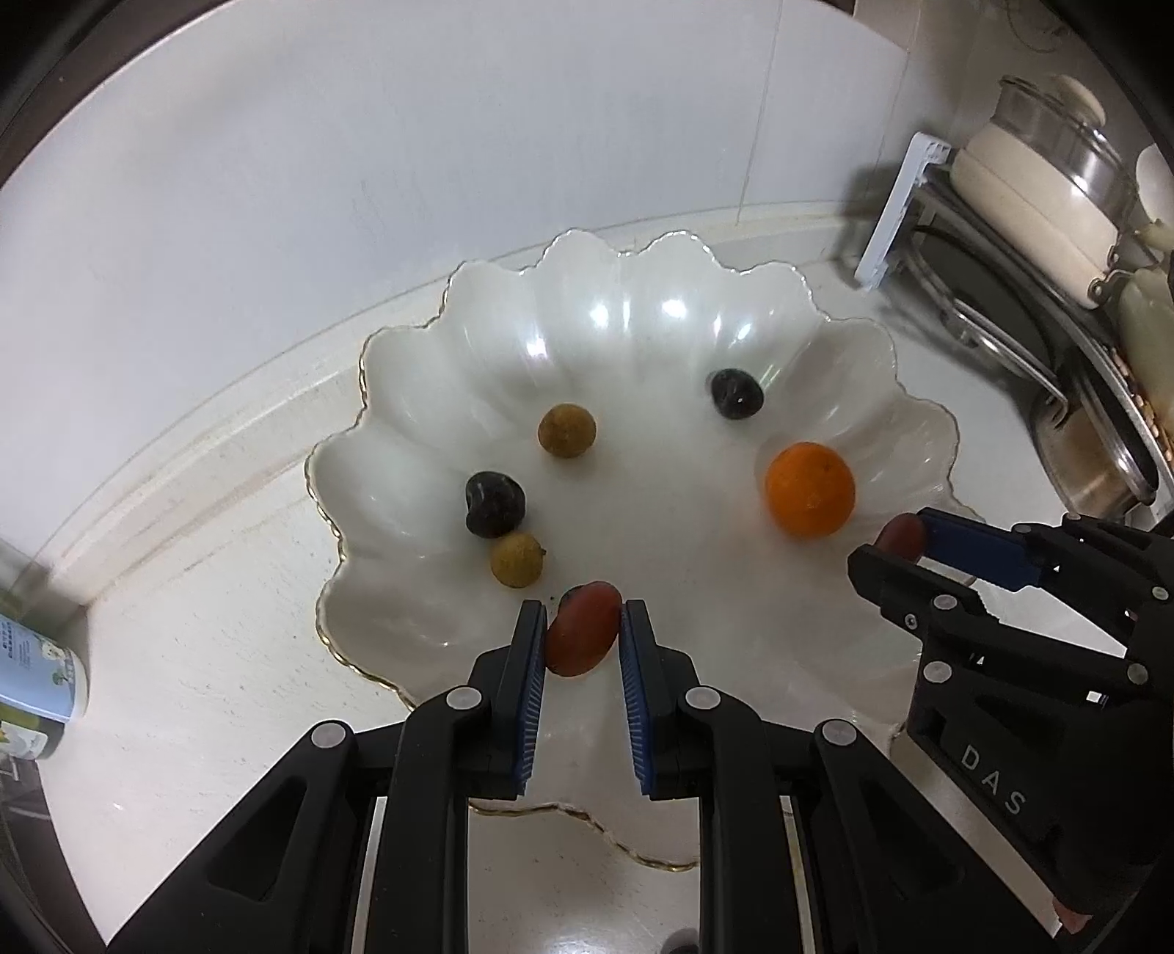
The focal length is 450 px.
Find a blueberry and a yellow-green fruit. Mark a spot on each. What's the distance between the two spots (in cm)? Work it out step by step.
Blueberry: at (495, 501), depth ≈ 19.0 cm
Yellow-green fruit: at (515, 558), depth ≈ 18.2 cm
Difference in the image plane ≈ 2.5 cm
Depth difference = 19.0 − 18.2 = 0.8 cm
Distance = √(difference in the image plane² + depth difference²) = √(2.5² + 0.8²) = 2.6 cm
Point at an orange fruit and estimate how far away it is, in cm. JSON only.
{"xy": [808, 485], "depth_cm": 18.5}
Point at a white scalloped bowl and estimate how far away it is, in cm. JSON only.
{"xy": [658, 511], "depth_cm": 21.5}
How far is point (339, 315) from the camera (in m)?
0.197
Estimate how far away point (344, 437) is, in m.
0.162
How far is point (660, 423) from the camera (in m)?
0.236
